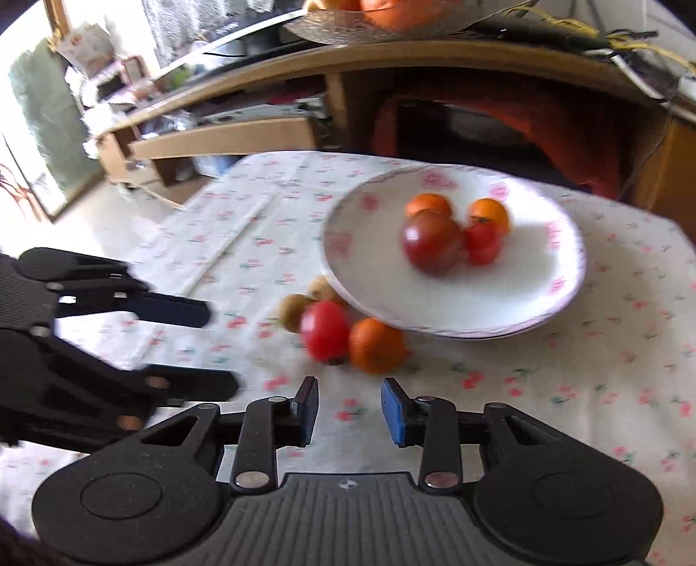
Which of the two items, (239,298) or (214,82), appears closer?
(239,298)

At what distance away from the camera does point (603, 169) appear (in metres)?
0.30

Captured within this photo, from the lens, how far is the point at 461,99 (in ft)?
1.08

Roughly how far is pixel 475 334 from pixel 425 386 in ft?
0.14

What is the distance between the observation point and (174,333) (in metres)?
0.22

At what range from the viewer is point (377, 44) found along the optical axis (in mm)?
252

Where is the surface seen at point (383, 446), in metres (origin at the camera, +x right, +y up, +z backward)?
(0.018, -0.070, -0.150)

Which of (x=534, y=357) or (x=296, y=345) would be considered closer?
(x=534, y=357)

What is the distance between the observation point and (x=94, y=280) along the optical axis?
0.462 feet

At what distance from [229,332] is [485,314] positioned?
16.8 cm

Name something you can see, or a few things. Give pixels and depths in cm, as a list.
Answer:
- red tomato (325, 330): 17.2 cm
- plate (553, 279): 17.6 cm

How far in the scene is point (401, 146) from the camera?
0.40 m

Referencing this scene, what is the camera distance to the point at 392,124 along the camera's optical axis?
374 mm

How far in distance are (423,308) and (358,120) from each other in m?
0.32

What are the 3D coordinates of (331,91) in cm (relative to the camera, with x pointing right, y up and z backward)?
(-2.1, 27.7, -34.8)

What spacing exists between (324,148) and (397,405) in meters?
0.36

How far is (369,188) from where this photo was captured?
25.2 centimetres

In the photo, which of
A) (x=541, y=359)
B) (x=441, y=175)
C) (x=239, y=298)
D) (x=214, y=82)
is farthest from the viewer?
(x=214, y=82)
